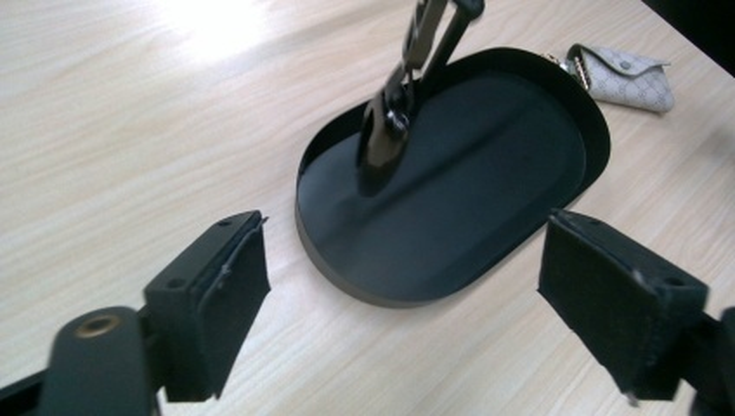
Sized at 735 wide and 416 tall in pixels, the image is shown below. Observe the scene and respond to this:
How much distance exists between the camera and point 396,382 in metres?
0.239

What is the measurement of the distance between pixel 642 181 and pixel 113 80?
18.38 inches

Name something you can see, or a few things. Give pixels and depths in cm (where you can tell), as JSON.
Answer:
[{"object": "tray", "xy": [519, 130], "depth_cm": 34.6}, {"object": "fob", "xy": [389, 130]}]

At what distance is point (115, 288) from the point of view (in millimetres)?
227

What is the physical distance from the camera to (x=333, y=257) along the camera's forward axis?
0.861 ft

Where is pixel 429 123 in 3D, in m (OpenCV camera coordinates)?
(0.053, -0.074, 0.328)

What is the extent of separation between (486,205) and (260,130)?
189 millimetres

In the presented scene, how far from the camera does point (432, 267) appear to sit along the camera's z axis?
0.902 feet

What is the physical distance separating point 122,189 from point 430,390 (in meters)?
0.244

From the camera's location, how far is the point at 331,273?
0.240 meters

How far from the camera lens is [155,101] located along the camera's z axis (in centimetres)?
28.6

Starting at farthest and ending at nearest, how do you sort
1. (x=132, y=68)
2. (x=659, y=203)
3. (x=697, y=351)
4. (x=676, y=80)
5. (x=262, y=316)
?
(x=676, y=80)
(x=659, y=203)
(x=132, y=68)
(x=262, y=316)
(x=697, y=351)

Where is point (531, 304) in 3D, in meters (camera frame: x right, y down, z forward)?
(0.122, 0.072, 0.280)

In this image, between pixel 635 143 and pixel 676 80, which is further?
pixel 676 80

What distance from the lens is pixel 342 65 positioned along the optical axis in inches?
13.33

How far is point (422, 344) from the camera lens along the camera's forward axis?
25.2cm

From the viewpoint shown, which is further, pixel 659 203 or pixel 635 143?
pixel 635 143

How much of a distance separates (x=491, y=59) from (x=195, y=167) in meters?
0.281
